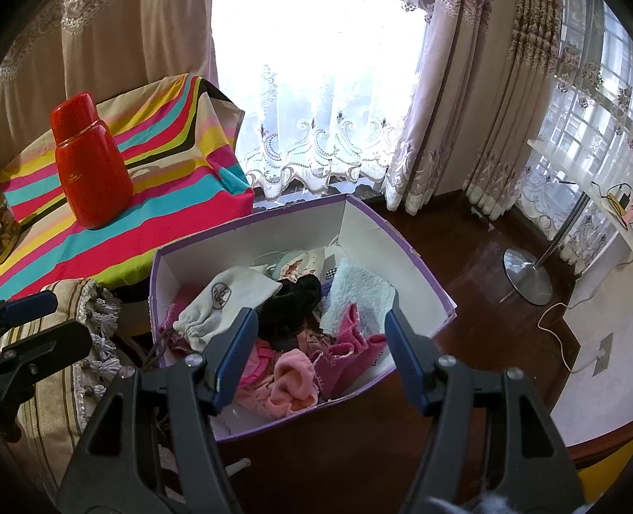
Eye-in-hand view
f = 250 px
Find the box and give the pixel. column 370, row 236
